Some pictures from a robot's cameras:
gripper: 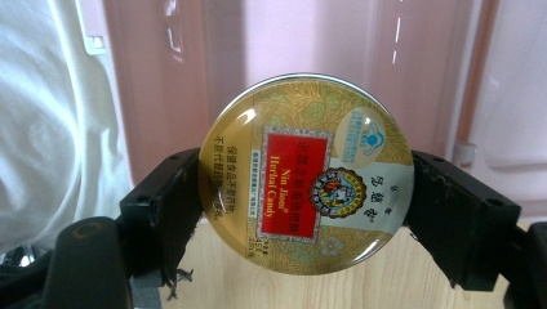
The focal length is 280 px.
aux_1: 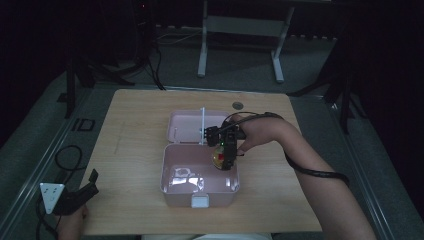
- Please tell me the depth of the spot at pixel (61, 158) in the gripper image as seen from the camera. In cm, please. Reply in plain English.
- I'd say 27.7 cm.
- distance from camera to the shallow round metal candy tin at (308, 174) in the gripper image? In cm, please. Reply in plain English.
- It's about 8.5 cm away.
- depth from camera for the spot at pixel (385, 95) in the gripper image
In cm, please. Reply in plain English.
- 24.2 cm or so.
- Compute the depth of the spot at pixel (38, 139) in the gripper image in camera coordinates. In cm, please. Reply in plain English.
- Close to 26.7 cm.
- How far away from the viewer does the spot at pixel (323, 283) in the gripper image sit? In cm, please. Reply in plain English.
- The depth is 31.2 cm.
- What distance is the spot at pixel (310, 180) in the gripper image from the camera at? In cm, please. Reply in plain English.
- Maybe 8.6 cm.
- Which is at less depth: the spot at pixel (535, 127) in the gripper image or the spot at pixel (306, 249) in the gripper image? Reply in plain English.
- The spot at pixel (306, 249) in the gripper image, by the look of it.
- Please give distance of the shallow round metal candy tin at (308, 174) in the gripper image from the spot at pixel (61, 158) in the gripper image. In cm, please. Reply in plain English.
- Just about 29.2 cm.
